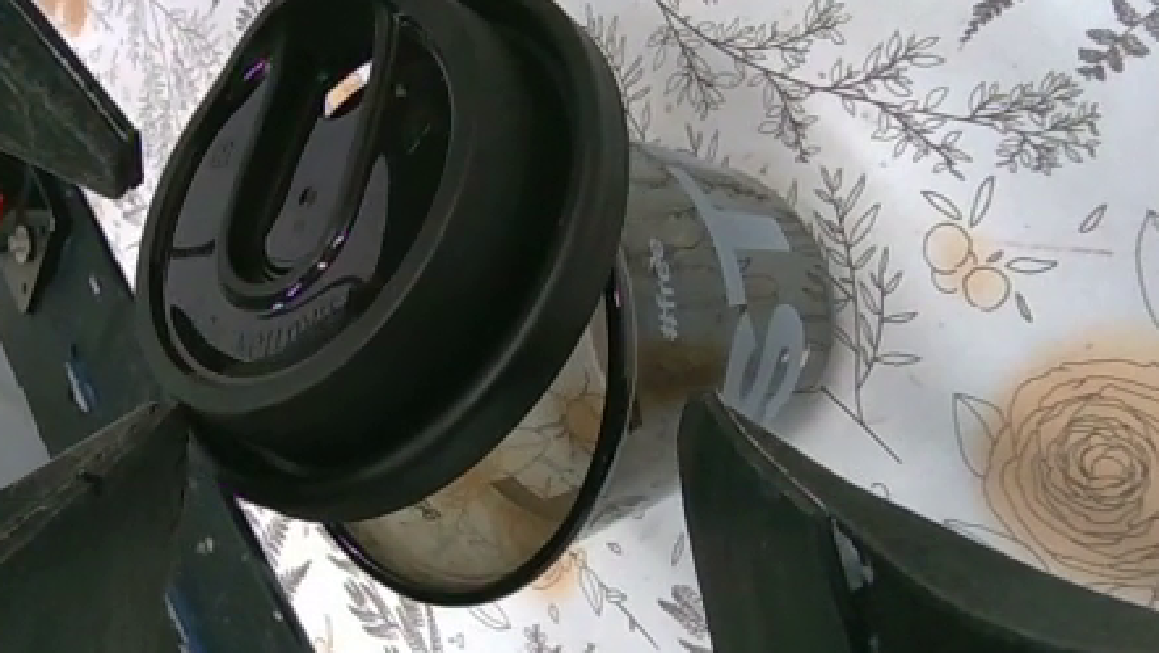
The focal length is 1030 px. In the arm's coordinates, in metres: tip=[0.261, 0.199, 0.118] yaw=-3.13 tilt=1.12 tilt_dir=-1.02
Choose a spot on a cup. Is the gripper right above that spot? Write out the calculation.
Cup: at (428, 292)
Where the gripper would land: (434, 421)
Error right in the image ≈ 0.016 m
Error up in the image ≈ 0.018 m
Image right, in the arm's axes = (cos(yaw), sin(yaw)) = (cos(-3.13), sin(-3.13)) = (-1.000, -0.012)
Image up, in the arm's axes = (-sin(yaw), cos(yaw)) = (0.012, -1.000)
Move = error right * image right + error up * image up = 0.016 * (-1.000, -0.012) + 0.018 * (0.012, -1.000) = (-0.016, -0.018) m
Target = tip + move = (0.261, 0.199) + (-0.016, -0.018) = (0.245, 0.181) m
Distance to move = sqrt((-0.016)^2 + (-0.018)^2) = 0.024 m
Lined up (within 0.02 m)? 0.024 >= 0.02, so no
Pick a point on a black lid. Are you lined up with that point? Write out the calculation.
Black lid: at (376, 266)
Where the gripper would land: (434, 421)
Error right in the image ≈ 0.006 m (measured parallel to the ground, though from here the point appears left of the landing spot)
Error up in the image ≈ 0.022 m
Image right, in the arm's axes = (cos(yaw), sin(yaw)) = (cos(-3.13), sin(-3.13)) = (-1.000, -0.012)
Image up, in the arm's axes = (-sin(yaw), cos(yaw)) = (0.012, -1.000)
Move = error right * image right + error up * image up = 0.006 * (-1.000, -0.012) + 0.022 * (0.012, -1.000) = (-0.006, -0.022) m
Target = tip + move = (0.261, 0.199) + (-0.006, -0.022) = (0.255, 0.177) m
Distance to move = sqrt((-0.006)^2 + (-0.022)^2) = 0.023 m
Lined up (within 0.02 m)? 0.023 >= 0.02, so no
